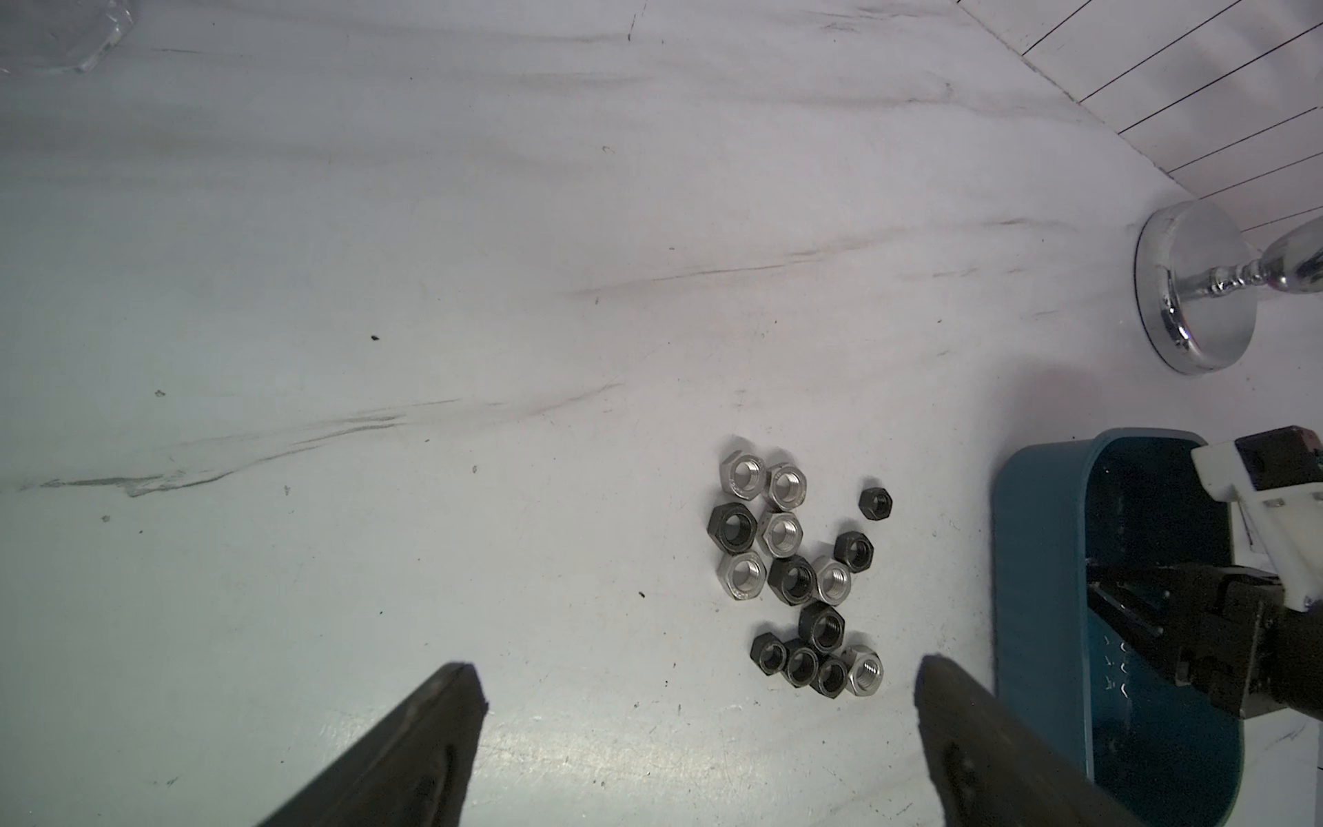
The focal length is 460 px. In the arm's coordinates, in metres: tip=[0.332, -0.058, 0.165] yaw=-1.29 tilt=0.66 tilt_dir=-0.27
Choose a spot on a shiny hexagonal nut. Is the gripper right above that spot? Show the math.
Shiny hexagonal nut: pixel (861, 659)
Where the gripper would land: (569, 545)
Offset right in the image ≈ 0.173 m
Offset up in the image ≈ -0.073 m
Image right, in the arm's axes = (cos(yaw), sin(yaw)) = (cos(-1.29), sin(-1.29)) = (0.277, -0.961)
Image up, in the arm's axes = (-sin(yaw), cos(yaw)) = (0.961, 0.277)
Move = offset right * image right + offset up * image up = 0.173 * (0.277, -0.961) + (-0.073) * (0.961, 0.277) = (-0.022, -0.186) m
Target = tip + move = (0.332, -0.058) + (-0.022, -0.186) = (0.310, -0.244) m
Length of the move = sqrt((-0.022)^2 + (-0.186)^2) = 0.187 m
Lined up (within 0.02 m)? 0.187 >= 0.02, so no
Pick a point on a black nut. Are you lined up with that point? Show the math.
Black nut: pixel (732, 526)
Where the gripper would land: (569, 545)
Offset right in the image ≈ 0.090 m
Offset up in the image ≈ 0.004 m
Image right, in the arm's axes = (cos(yaw), sin(yaw)) = (cos(-1.29), sin(-1.29)) = (0.277, -0.961)
Image up, in the arm's axes = (-sin(yaw), cos(yaw)) = (0.961, 0.277)
Move = offset right * image right + offset up * image up = 0.090 * (0.277, -0.961) + 0.004 * (0.961, 0.277) = (0.029, -0.085) m
Target = tip + move = (0.332, -0.058) + (0.029, -0.085) = (0.361, -0.143) m
Length of the move = sqrt(0.029^2 + (-0.085)^2) = 0.090 m
Lined up (within 0.02 m)? 0.090 >= 0.02, so no
